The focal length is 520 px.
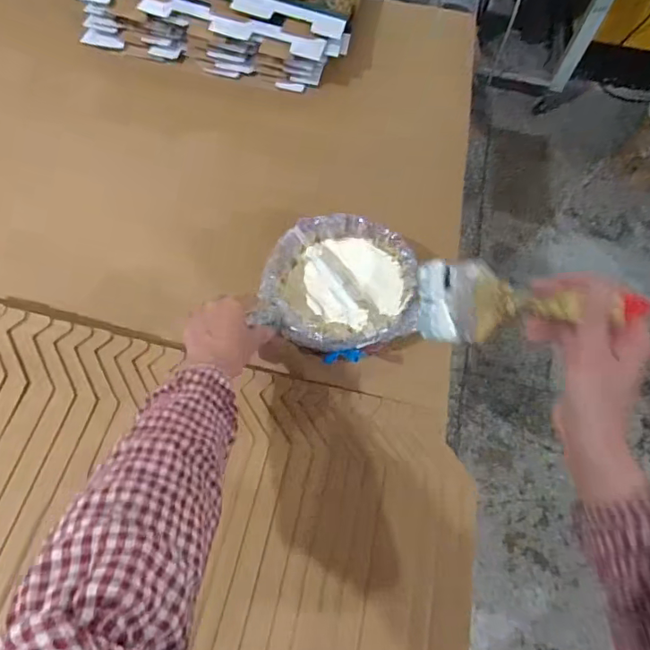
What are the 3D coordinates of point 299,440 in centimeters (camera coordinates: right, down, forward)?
(-3.1, 13.8, 62.1)

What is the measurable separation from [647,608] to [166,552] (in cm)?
31.0

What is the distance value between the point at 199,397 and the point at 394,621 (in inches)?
13.20

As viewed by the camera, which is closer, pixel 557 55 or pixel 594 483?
pixel 594 483

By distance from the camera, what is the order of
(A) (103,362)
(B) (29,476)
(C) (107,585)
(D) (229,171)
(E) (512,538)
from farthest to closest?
1. (E) (512,538)
2. (D) (229,171)
3. (A) (103,362)
4. (B) (29,476)
5. (C) (107,585)

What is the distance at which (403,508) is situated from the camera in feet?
2.001

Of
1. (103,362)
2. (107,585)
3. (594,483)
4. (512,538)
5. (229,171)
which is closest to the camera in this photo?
(107,585)

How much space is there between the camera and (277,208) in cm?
82.6

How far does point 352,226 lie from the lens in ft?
2.333

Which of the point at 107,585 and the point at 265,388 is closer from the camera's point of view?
the point at 107,585

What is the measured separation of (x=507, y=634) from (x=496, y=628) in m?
0.026

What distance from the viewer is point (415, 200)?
776 millimetres

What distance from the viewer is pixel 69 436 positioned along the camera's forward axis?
0.566 meters

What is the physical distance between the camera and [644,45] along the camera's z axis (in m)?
2.040

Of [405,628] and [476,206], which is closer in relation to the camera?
[405,628]

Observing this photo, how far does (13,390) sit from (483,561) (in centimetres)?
114.0

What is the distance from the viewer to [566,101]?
7.379 feet

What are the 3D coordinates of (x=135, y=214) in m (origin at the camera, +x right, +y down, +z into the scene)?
(-0.297, -0.174, 0.812)

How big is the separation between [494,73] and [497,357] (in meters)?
1.255

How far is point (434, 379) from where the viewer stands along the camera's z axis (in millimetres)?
679

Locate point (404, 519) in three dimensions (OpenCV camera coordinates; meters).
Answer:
(0.093, 0.228, 0.606)

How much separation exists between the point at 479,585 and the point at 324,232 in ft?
3.294

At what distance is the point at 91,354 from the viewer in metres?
0.617
